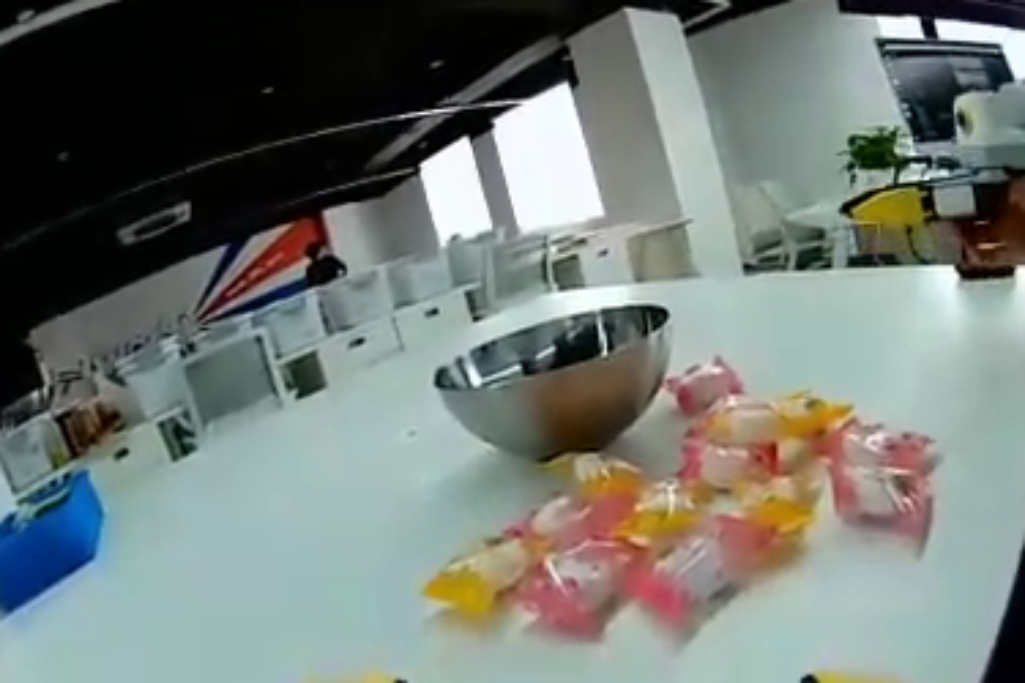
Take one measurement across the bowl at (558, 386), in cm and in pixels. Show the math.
Physical size: about 16.2 cm
Opposite edges: (454, 414), (669, 361)
Size in the image = sqrt((669 - 454)^2 + (414 - 361)^2) = 221 px
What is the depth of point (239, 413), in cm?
208.7
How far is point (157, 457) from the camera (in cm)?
180.2
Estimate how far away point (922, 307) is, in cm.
60.3
